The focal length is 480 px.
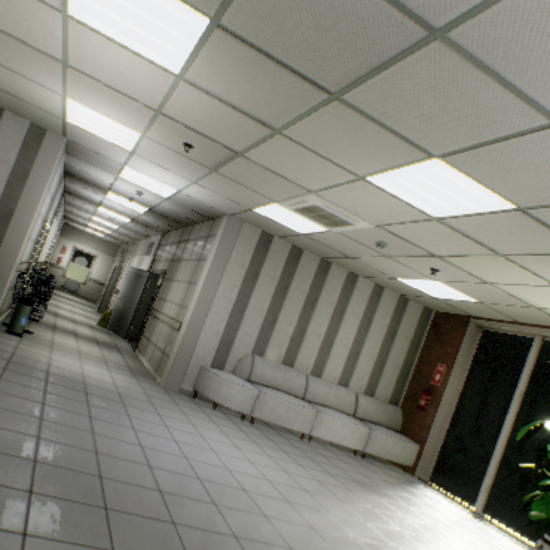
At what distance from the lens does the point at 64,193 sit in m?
12.9

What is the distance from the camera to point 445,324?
10.2 metres

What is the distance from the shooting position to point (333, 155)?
4648mm

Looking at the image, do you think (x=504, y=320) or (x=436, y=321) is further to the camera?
(x=436, y=321)

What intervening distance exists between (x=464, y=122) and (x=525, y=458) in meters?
6.49

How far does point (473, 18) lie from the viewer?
8.40 feet

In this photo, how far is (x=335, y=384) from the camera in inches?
373

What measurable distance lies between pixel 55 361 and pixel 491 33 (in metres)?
6.54

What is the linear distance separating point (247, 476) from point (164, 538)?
215cm

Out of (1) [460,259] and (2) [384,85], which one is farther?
(1) [460,259]

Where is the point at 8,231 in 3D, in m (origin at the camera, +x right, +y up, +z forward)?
(-4.16, 0.67, 7.02)

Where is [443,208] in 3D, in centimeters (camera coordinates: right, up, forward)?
(164, 64, 501)

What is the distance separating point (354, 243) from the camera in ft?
24.4

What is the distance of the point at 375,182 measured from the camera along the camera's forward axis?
4.93m

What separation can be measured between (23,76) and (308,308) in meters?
6.05

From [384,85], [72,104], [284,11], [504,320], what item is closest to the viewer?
[284,11]

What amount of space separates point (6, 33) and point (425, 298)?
796cm

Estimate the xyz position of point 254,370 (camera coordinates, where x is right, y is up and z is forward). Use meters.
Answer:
(-0.40, -1.77, 8.58)

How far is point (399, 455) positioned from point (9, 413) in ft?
24.2

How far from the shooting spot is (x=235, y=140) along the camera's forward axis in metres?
5.10

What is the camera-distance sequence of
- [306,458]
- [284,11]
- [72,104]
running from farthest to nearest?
1. [306,458]
2. [72,104]
3. [284,11]

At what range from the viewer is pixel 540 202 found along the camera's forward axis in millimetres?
4210

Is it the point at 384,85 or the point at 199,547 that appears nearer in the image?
the point at 199,547
